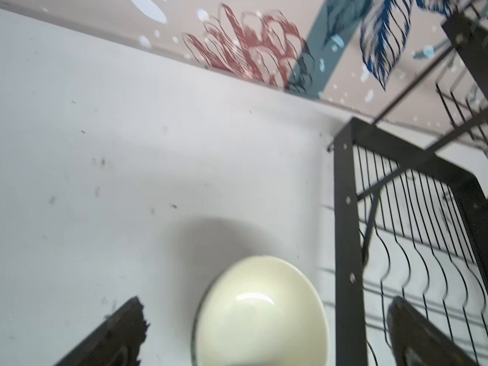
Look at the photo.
| hand-cam up/down offset from the tool axis to the glossy cream round bowl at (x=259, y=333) (cm; positive means down) | 16.6 |
| end effector to the glossy cream round bowl axial (cm) | 9.2 |
| the glossy cream round bowl lateral displacement relative to the gripper (cm; positive means right) | -0.3 |
